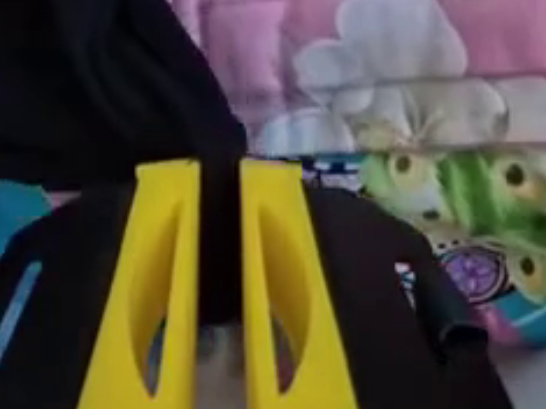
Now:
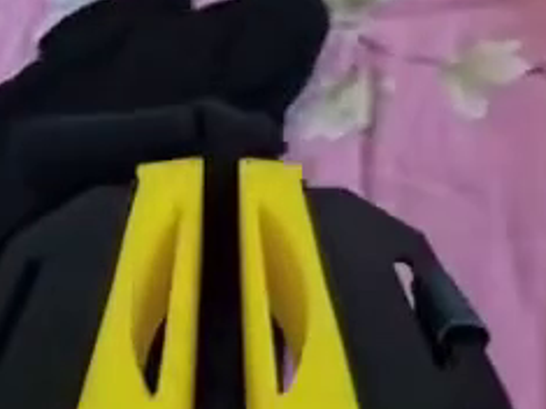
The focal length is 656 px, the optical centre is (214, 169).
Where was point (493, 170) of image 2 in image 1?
out of view
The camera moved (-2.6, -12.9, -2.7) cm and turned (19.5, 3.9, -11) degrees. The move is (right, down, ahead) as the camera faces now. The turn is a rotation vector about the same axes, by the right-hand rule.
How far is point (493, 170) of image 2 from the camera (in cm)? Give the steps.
Same point in image 1: out of view, so can't triangulate
Depth by eye: about 30.6 cm
